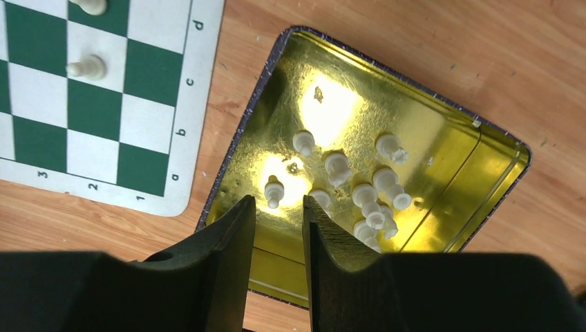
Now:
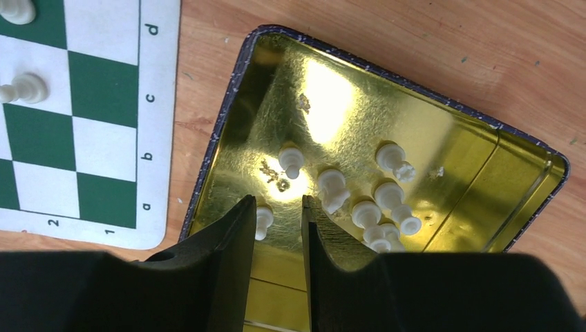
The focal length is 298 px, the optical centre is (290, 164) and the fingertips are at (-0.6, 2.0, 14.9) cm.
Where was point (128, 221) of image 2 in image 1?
[158, 189]
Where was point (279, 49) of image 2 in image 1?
[301, 48]
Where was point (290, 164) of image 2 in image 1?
[303, 144]
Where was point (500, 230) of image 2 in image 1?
[473, 216]
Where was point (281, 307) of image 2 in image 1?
[285, 274]
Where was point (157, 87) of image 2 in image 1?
[196, 73]
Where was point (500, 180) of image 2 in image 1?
[479, 172]
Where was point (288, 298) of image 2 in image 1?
[291, 268]
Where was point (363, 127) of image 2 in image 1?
[366, 118]
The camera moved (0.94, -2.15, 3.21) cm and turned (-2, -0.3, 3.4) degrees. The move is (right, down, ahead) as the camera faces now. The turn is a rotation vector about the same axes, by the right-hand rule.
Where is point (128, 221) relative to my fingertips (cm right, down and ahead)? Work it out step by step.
Match in image 1: (158, 189)
Lens distortion: small
With the camera's turn undone = (158, 189) rotated by (2, 0.3, -3.4) degrees = (162, 186)
Parallax in y = 186 - 221 = -35 px
Pixels from centre = 186 - 164 = 22 px
Depth = (focal length × move down - pixels from centre × move ahead) / parallax = (298 × (-2.15) - 22 × 3.21) / (-35) = (-640.7 - 70.62) / (-35) = -711.32 / (-35) = 20.3 cm
Right of the camera = (x - centre x) × depth / focal length = (128 - 290) × 20.3 / 298 = -11.0 cm
Down from the camera = (y - centre y) × depth / focal length = (221 - 164) × 20.3 / 298 = 3.9 cm
From the fingertips = (right, down, depth) - fingertips = (-11.0, 3.9, 20.3) - (-0.6, 2.0, 14.9) = (-10.4, 1.9, 5.4) cm
Is that point where the fingertips would close? no
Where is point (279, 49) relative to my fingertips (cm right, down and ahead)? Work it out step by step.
Match in image 1: (301, 48)
Lens distortion: small
With the camera's turn undone = (301, 48) rotated by (2, 0.3, -3.4) degrees = (295, 35)
Parallax in x = 295 - 279 = 16 px
Pixels from centre = 295 - 290 = 5 px
Depth = (focal length × move right - pixels from centre × move ahead) / parallax = (298 × 0.94 - 5 × 3.21) / 16 = (280.12 - 16.05) / 16 = 264.07 / 16 = 16.5 cm
Right of the camera = (x - centre x) × depth / focal length = (279 - 290) × 16.5 / 298 = -0.6 cm
Down from the camera = (y - centre y) × depth / focal length = (49 - 164) × 16.5 / 298 = -6.4 cm
From the fingertips = (right, down, depth) - fingertips = (-0.6, -6.4, 16.5) - (-0.6, 2.0, 14.9) = (0.0, -8.4, 1.6) cm
Is that point where the fingertips would close? no
